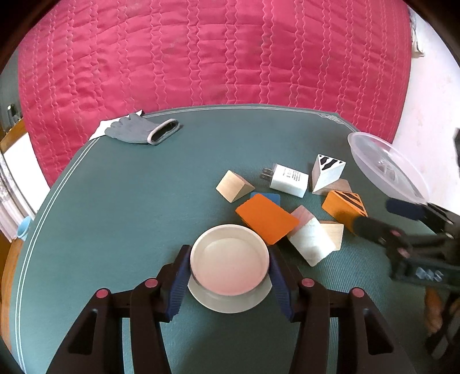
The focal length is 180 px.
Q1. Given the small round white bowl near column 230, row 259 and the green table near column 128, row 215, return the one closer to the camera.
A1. The small round white bowl is closer to the camera.

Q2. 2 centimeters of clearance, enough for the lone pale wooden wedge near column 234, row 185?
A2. no

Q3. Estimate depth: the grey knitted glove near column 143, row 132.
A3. Maybe 29.1 centimeters.

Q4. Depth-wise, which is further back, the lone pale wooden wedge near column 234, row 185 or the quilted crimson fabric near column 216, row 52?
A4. The quilted crimson fabric is the farther one.

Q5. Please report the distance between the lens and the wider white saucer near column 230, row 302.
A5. Close to 9.8 centimeters.

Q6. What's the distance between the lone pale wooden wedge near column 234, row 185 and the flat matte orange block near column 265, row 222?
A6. approx 6.7 centimeters

